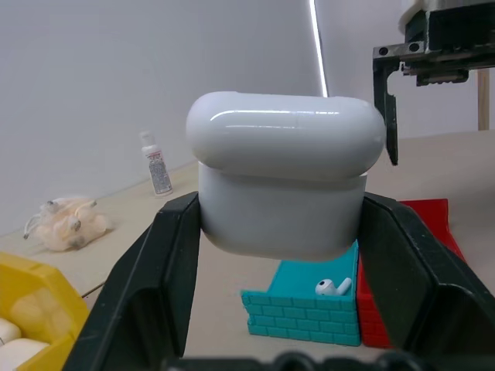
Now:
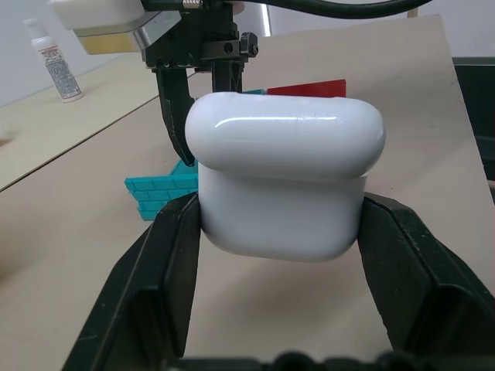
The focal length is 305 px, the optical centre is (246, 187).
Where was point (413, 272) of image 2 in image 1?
on the gripper
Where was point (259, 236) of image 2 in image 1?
moved
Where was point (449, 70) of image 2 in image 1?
out of view
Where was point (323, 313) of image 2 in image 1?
out of view
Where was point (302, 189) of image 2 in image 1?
moved
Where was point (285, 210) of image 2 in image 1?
moved
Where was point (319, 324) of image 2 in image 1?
out of view
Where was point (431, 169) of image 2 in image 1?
out of view
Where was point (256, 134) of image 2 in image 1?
moved
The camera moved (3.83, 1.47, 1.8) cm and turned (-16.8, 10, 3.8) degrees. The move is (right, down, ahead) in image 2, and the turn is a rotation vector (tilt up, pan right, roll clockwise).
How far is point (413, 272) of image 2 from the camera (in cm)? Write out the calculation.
Match in image 1: it moves with the camera, so can't triangulate
Estimated depth ≈ 6.4 cm
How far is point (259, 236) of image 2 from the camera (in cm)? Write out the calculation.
Match in image 1: it moved, so can't triangulate
Estimated depth ≈ 8.9 cm
